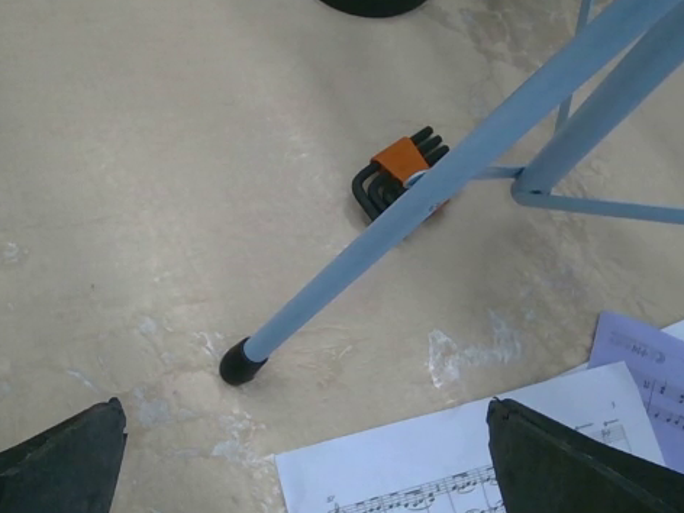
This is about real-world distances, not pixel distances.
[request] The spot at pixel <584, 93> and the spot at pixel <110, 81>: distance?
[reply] distance from the spot at pixel <584, 93> to the spot at pixel <110, 81> is roughly 320 millimeters
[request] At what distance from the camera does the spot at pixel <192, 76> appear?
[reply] The spot at pixel <192, 76> sits 401 millimeters from the camera.
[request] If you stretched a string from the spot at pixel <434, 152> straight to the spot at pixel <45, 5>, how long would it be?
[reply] Measured in 3D, the distance from the spot at pixel <434, 152> to the spot at pixel <45, 5> is 271 millimeters.
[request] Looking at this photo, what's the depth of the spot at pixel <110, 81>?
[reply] The camera is separated from the spot at pixel <110, 81> by 391 millimeters.
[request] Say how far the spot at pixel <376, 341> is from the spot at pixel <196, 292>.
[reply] distance from the spot at pixel <376, 341> to the spot at pixel <196, 292> is roughly 106 millimeters
